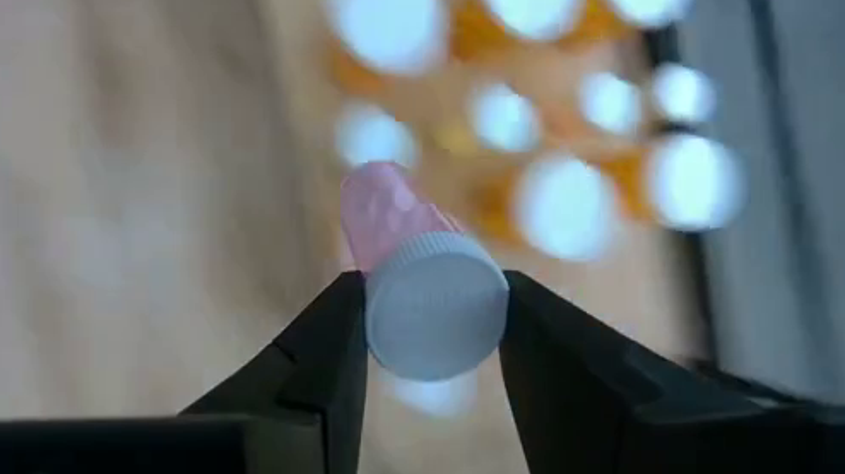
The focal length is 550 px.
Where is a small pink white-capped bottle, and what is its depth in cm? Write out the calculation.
Pixel: (435, 279)
Edge pixels: (366, 280), (486, 254)
Size in the image = √((486 - 366)² + (280 - 254)²) = 123 px
True size ≈ 2.1 cm
Depth = focal length · true size / size in the image = 550 · 2.1 / 123 = 9.4 cm
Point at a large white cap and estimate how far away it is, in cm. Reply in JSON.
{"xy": [385, 4], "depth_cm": 22.5}
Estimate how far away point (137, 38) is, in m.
0.306
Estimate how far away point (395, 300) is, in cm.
9.3
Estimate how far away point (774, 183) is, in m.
0.420
